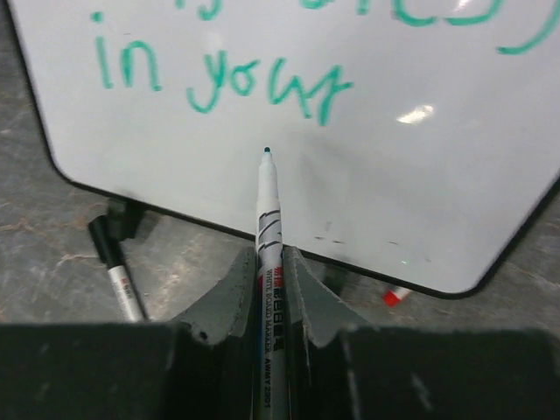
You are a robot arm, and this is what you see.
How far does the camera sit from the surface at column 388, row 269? Maybe 24.2 cm.
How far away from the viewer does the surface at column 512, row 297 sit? 25.6 cm or so.
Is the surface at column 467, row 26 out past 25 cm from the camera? No.
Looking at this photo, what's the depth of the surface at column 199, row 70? Looks like 19.4 cm.
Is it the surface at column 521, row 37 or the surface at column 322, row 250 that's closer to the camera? The surface at column 521, row 37 is in front.
